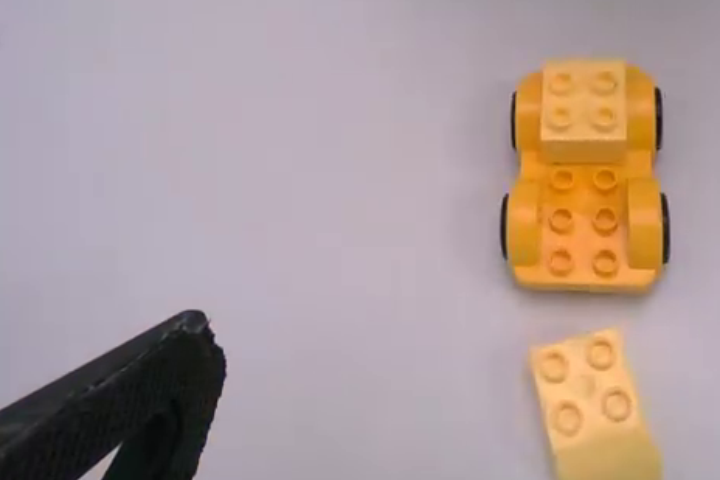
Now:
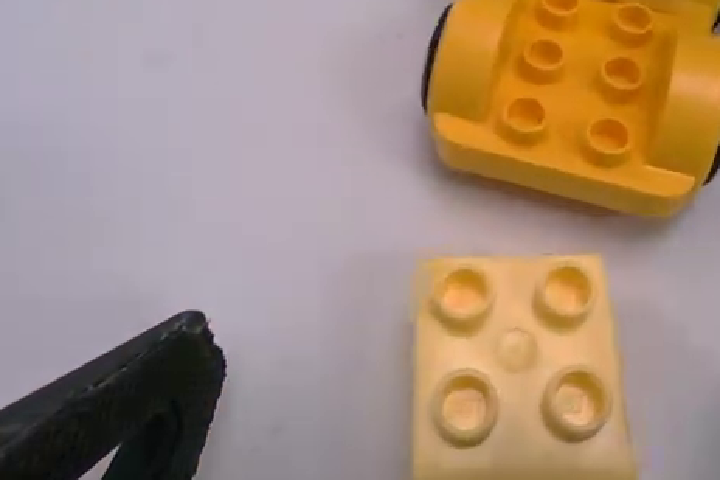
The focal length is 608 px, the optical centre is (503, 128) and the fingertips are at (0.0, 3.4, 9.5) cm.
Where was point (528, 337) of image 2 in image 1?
[588, 378]
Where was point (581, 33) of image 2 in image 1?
[578, 194]
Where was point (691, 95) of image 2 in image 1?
[641, 222]
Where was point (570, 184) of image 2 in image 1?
[590, 287]
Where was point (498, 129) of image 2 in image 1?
[547, 268]
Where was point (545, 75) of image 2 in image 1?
[564, 230]
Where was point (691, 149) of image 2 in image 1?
[648, 254]
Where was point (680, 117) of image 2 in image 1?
[638, 237]
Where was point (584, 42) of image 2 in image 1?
[581, 200]
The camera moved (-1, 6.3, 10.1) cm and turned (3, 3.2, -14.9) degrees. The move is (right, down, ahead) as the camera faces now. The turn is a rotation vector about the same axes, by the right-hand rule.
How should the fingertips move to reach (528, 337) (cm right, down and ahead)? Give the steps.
Match in image 1: (588, 378)
Lens distortion: small
Without the rotation = (588, 378) rotated by (-3, -3.2, 14.9) degrees = (483, 424)
Parallax in y = 424 − 337 = 87 px
Pixels from centre = 424 − 128 = 296 px
Depth = (focal length × move down − pixels from centre × move ahead) / parallax = (608 × 6.3 − 296 × 10.1) / 87 = (3830.4 − 2989.6) / 87 = 840.8 / 87 = 9.7 cm
Right of the camera = (x − centre x) × depth / focal length = (528 − 503) × 9.7 / 608 = 0.4 cm
Down from the camera = (y − centre y) × depth / focal length = (337 − 128) × 9.7 / 608 = 3.3 cm
From the fingertips = (right, down, depth) − fingertips = (0.4, 3.3, 9.7) − (0.0, 3.4, 9.5) = (0.4, -0.1, 0.2) cm
Between the fingers? yes
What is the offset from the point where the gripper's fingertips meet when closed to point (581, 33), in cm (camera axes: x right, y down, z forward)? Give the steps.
Match in image 1: (578, 194)
Lens distortion: small
Without the rotation = (578, 194) rotated by (-3, -3.2, 14.9) degrees = (521, 238)
Parallax in y = 238 − 33 = 205 px
Pixels from centre = 238 − 128 = 110 px
Depth = (focal length × move down − pixels from centre × move ahead) / parallax = (608 × 6.3 − 110 × 10.1) / 205 = (3830.4 − 1111) / 205 = 2719.4 / 205 = 13.3 cm
Right of the camera = (x − centre x) × depth / focal length = (581 − 503) × 13.3 / 608 = 1.7 cm
Down from the camera = (y − centre y) × depth / focal length = (33 − 128) × 13.3 / 608 = -2.1 cm
From the fingertips = (right, down, depth) − fingertips = (1.7, -2.1, 13.3) − (0.0, 3.4, 9.5) = (1.7, -5.5, 3.8) cm
Between the fingers? no
